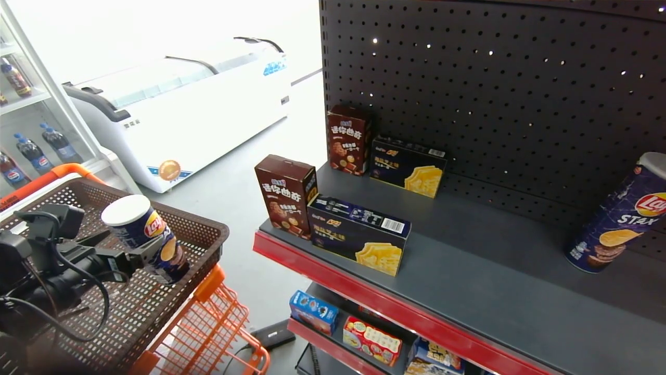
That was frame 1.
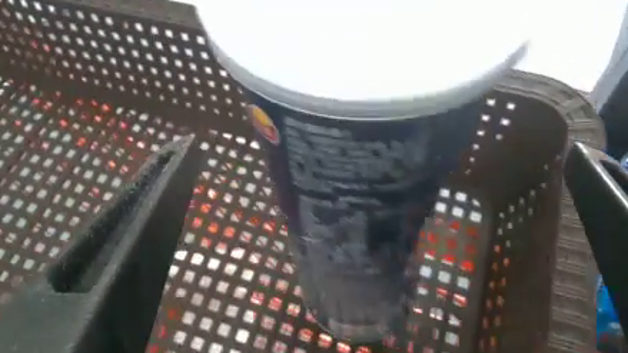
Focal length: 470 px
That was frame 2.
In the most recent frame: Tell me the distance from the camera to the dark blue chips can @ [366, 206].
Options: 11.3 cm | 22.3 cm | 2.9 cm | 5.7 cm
11.3 cm
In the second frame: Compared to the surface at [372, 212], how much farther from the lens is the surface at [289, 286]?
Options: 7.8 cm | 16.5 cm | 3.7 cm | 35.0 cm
16.5 cm
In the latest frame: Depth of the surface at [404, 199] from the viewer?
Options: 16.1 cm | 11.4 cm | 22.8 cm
11.4 cm
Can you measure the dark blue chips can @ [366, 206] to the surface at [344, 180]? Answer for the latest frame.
1.2 cm
